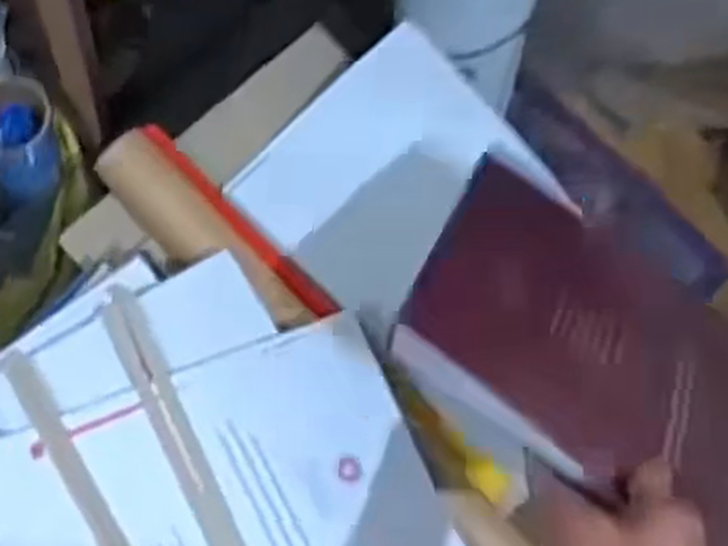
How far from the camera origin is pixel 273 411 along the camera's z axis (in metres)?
0.727

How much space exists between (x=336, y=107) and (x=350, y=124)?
2.2cm

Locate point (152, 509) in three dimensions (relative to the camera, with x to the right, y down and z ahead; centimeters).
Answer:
(-15.0, 16.9, 69.0)

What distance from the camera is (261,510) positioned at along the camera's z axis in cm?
70.3

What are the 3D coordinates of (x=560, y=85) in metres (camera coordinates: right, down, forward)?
(0.255, -0.252, 1.375)

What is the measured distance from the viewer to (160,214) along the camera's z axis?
2.680 ft

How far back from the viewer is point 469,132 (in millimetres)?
850

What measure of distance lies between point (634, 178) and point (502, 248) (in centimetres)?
71.1

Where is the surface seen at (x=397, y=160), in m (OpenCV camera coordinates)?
(0.026, -0.096, 0.847)

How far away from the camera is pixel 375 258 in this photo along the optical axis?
0.828 meters

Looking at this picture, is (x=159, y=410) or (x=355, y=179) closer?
(x=159, y=410)

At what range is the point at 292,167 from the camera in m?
0.851

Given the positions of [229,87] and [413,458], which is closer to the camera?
[413,458]

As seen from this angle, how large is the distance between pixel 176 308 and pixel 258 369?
3.01 inches

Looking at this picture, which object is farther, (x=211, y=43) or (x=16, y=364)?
(x=211, y=43)

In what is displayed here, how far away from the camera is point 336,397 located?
743 mm

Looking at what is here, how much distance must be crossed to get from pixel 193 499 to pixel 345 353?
0.159 metres

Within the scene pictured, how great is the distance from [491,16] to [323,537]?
439 millimetres

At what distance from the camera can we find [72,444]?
68.0cm

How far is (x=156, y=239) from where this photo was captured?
82.0cm

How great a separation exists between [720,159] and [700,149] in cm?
3.0
